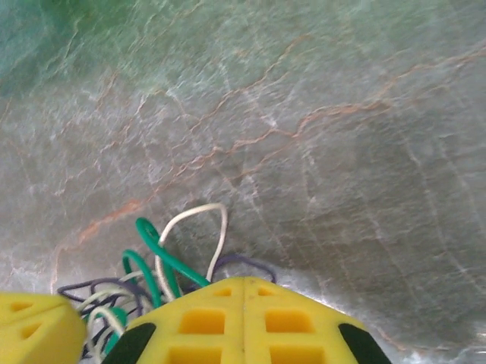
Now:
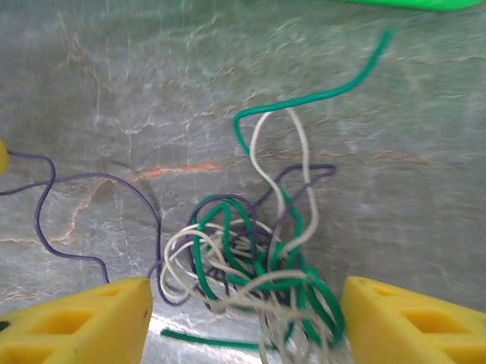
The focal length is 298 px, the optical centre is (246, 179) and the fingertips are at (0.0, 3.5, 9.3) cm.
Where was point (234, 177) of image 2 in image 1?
[159, 211]
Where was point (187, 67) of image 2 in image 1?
[74, 99]
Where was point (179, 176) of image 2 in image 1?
[112, 226]
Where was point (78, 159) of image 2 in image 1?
[34, 235]
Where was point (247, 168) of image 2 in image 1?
[168, 195]
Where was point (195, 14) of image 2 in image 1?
[58, 33]
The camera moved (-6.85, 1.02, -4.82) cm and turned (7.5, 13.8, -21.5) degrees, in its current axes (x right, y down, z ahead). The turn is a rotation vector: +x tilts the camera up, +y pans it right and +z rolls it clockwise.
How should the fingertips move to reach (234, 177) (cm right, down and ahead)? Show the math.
In image 1: (159, 211)
Lens distortion: small
Corrected for the turn = (159, 211) rotated by (-7.5, -13.8, 21.5) degrees = (58, 203)
Shift in x = 58 − 234 = -176 px
Pixels from centre = 58 − 246 = -188 px
Depth = (focal length × move right − pixels from centre × move ahead) ÷ shift = (298 × (-6.85) − (-188) × (-4.82)) ÷ (-176) = (-2041.3 − 906.16) ÷ (-176) = -2947.46 ÷ (-176) = 16.7 cm
Right of the camera = (x − centre x) × depth ÷ focal length = (234 − 246) × 16.7 ÷ 298 = -0.7 cm
Down from the camera = (y − centre y) × depth ÷ focal length = (177 − 179) × 16.7 ÷ 298 = -0.1 cm
From the fingertips = (right, down, depth) − fingertips = (-0.7, -0.1, 16.7) − (0.0, 3.5, 9.3) = (-0.7, -3.6, 7.4) cm
Would closing now pinch that exact spot? no
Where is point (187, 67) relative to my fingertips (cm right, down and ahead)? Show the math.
In image 1: (74, 99)
Lens distortion: small
Corrected for the turn = (74, 99) rotated by (-7.5, -13.8, 21.5) degrees = (17, 50)
Shift in x = 17 − 187 = -170 px
Pixels from centre = 17 − 246 = -229 px
Depth = (focal length × move right − pixels from centre × move ahead) ÷ shift = (298 × (-6.85) − (-229) × (-4.82)) ÷ (-170) = (-2041.3 − 1103.78) ÷ (-170) = -3145.08 ÷ (-170) = 18.5 cm
Right of the camera = (x − centre x) × depth ÷ focal length = (187 − 246) × 18.5 ÷ 298 = -3.7 cm
Down from the camera = (y − centre y) × depth ÷ focal length = (67 − 179) × 18.5 ÷ 298 = -7.0 cm
From the fingertips = (right, down, depth) − fingertips = (-3.7, -7.0, 18.5) − (0.0, 3.5, 9.3) = (-3.7, -10.5, 9.2) cm
Would closing now pinch that exact spot? no
